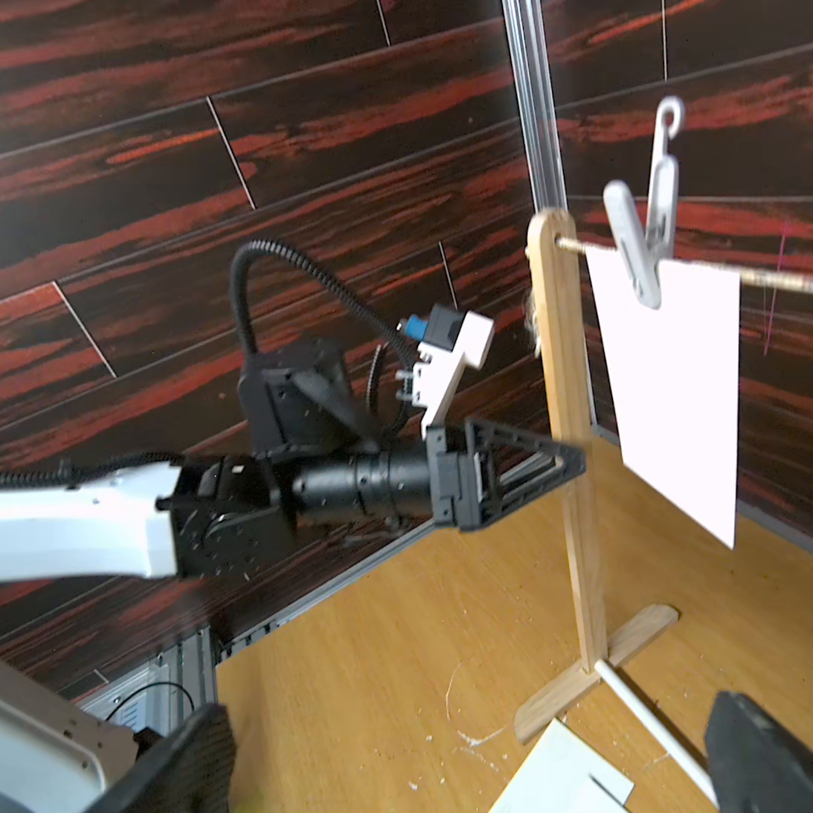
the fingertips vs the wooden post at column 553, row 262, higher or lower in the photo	lower
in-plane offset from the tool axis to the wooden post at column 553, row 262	0.057 meters to the right, 0.041 meters up
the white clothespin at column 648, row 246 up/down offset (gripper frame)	0.059 meters up
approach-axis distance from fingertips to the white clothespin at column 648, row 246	0.196 meters
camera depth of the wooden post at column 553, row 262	0.324 meters
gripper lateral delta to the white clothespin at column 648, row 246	0.089 meters to the right
